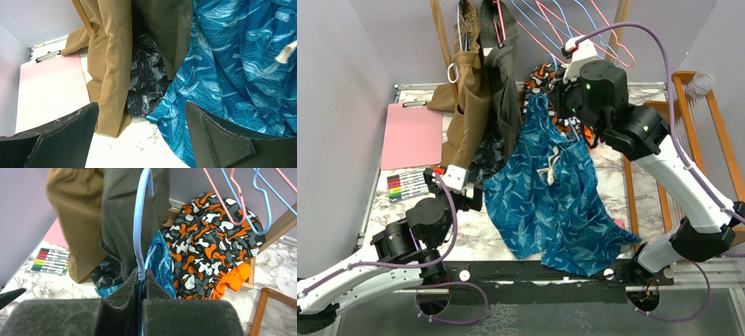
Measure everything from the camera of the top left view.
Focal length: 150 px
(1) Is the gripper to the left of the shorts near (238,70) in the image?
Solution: Yep
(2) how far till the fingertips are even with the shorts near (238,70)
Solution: 14.6 cm
